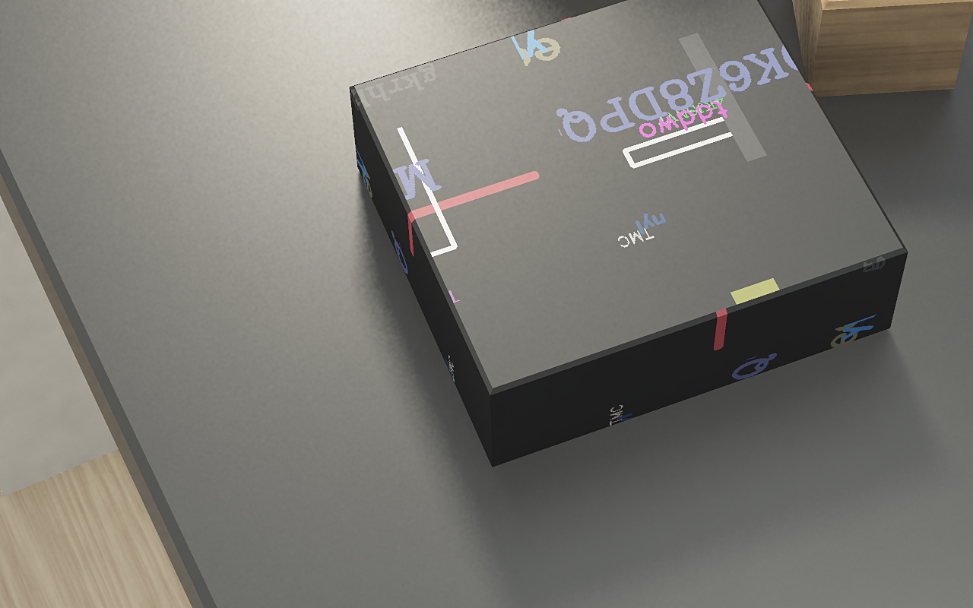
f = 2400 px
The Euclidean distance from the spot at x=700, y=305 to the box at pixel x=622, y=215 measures 1 in.
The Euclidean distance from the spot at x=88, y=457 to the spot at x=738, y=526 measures 40 in.
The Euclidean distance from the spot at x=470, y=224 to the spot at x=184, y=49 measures 4 in.
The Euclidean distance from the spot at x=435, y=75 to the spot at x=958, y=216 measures 4 in.
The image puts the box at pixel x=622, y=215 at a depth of 18 in.
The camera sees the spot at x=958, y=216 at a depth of 19 in.
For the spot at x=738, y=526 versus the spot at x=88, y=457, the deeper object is the spot at x=88, y=457.
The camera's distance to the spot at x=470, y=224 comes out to 18 in.
